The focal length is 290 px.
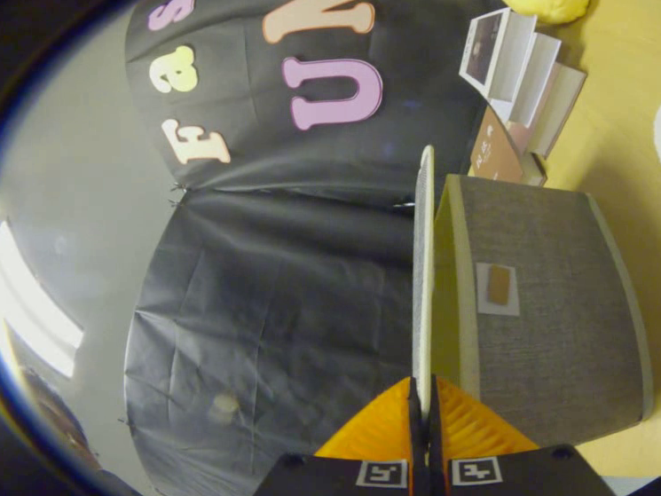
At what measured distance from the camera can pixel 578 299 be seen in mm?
152

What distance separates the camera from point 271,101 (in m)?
0.923

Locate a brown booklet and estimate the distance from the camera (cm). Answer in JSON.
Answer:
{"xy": [495, 154], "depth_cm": 45.3}

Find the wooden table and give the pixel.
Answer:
[645,78]

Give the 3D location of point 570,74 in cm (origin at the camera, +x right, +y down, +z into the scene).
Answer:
(26.3, -26.6, 20.4)

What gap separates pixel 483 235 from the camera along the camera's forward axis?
19.5cm

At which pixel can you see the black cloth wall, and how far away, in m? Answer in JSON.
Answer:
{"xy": [273, 290], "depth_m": 1.009}

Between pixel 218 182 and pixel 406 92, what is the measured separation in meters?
1.052

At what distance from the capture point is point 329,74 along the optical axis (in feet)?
2.536

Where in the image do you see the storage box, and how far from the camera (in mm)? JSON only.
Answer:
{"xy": [548, 309], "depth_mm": 152}

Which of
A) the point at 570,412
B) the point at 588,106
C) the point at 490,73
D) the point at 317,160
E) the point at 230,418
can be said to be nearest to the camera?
the point at 570,412

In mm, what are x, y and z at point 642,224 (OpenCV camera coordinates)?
(263, -33, 142)

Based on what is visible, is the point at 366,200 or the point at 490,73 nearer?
the point at 490,73

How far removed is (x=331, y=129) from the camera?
0.983 meters

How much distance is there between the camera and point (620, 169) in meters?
0.170

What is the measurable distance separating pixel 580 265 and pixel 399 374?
702 mm

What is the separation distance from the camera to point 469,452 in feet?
0.203

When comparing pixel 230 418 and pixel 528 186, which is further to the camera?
pixel 230 418

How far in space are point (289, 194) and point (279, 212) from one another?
11.4cm

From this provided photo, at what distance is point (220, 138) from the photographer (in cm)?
115.7

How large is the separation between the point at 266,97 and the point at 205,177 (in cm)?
69.7
